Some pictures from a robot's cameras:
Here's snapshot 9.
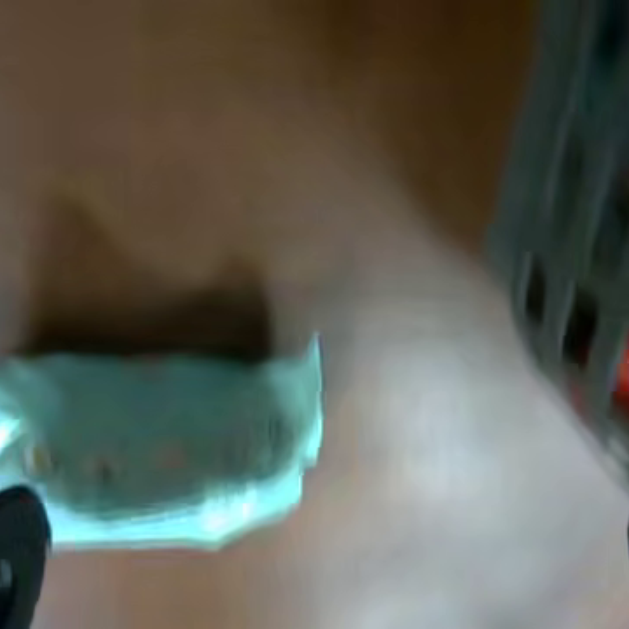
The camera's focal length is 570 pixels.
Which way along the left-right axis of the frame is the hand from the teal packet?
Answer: Right.
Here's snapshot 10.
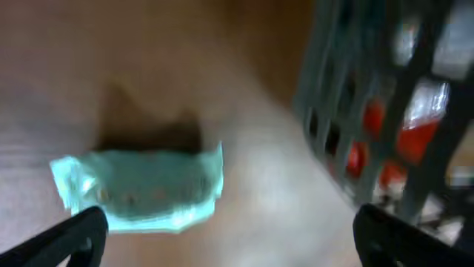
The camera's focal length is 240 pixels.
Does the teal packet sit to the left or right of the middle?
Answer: Left.
